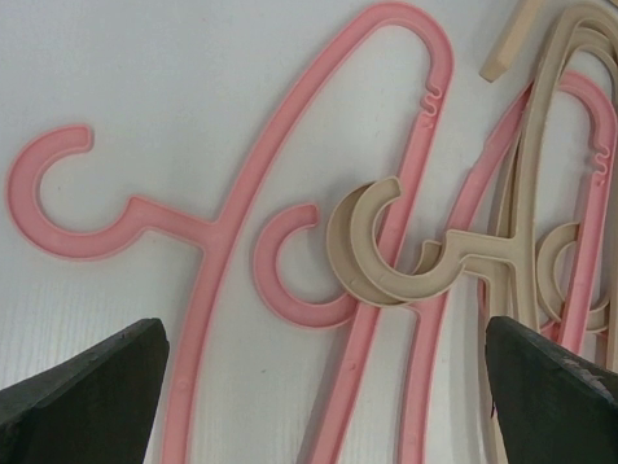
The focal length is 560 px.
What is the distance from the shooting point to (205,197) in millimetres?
344

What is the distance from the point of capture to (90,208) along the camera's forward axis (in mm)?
327

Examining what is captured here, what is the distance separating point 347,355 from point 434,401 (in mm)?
66

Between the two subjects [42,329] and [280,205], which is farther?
[280,205]

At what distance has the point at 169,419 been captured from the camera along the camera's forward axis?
1.023ft

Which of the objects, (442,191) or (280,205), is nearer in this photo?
(280,205)

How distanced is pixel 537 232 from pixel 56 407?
0.370 m

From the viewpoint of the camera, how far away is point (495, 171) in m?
0.396

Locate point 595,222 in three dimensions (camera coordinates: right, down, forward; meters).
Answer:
(0.209, -0.007, 0.399)

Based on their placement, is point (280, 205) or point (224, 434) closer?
point (224, 434)

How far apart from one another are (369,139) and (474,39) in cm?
12.2

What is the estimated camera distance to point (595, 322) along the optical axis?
38.7 cm

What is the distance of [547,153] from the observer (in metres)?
0.411

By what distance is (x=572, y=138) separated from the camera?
420 mm

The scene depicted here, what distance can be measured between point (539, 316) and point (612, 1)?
0.272m

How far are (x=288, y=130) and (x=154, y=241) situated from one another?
0.111 m

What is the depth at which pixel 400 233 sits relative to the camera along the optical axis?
14.43 inches

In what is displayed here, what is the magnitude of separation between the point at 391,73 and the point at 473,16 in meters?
0.088

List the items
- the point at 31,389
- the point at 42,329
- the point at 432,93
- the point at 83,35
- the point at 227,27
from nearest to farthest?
the point at 31,389 → the point at 42,329 → the point at 83,35 → the point at 227,27 → the point at 432,93

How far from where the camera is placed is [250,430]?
0.322 metres

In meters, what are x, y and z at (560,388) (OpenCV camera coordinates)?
(0.045, 0.028, 0.097)

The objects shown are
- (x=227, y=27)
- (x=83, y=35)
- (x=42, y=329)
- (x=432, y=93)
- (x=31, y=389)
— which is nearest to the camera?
(x=31, y=389)

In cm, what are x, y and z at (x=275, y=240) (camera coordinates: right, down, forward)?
(-2.1, 0.5, 34.9)
